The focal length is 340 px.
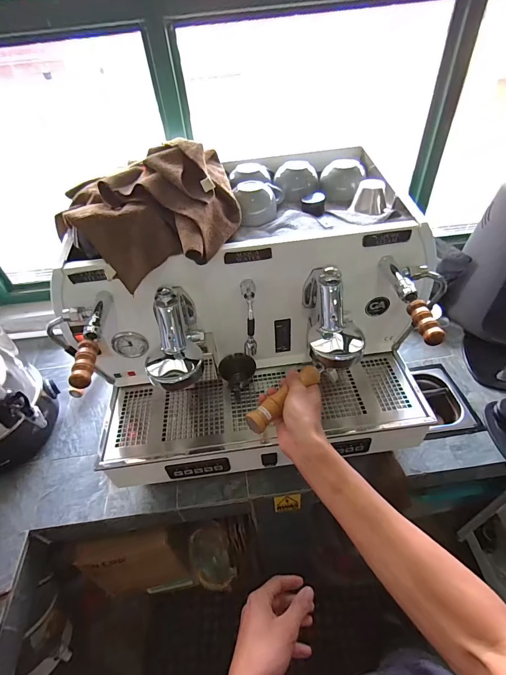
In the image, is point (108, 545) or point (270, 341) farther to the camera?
point (108, 545)

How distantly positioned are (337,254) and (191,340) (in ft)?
0.965

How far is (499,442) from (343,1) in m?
1.039

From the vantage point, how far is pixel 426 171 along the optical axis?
902mm

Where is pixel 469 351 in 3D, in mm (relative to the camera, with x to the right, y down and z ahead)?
(607, 40, 956)

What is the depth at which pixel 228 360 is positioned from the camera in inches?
27.57

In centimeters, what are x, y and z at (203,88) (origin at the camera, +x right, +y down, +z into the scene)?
(-15.9, -79.9, 109.7)

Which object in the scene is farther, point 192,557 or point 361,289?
point 192,557

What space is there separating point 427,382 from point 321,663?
1.046 m

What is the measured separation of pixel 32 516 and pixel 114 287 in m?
0.509

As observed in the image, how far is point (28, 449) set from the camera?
2.623 feet

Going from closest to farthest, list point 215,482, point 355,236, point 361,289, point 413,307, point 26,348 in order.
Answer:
point 413,307
point 355,236
point 361,289
point 215,482
point 26,348

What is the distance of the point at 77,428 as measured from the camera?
2.755 ft

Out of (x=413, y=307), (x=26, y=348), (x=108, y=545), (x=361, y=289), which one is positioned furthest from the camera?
(x=26, y=348)

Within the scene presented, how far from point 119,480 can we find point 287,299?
47.4 centimetres

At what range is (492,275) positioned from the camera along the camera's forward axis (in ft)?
2.799

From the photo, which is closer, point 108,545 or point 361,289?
point 361,289

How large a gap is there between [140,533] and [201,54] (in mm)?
1369

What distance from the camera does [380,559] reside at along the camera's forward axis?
388 mm

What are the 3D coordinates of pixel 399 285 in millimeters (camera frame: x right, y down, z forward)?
(234, -84, 546)

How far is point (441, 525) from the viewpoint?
1375 millimetres

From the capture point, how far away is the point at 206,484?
71.6 centimetres

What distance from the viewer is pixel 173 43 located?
2.288 ft
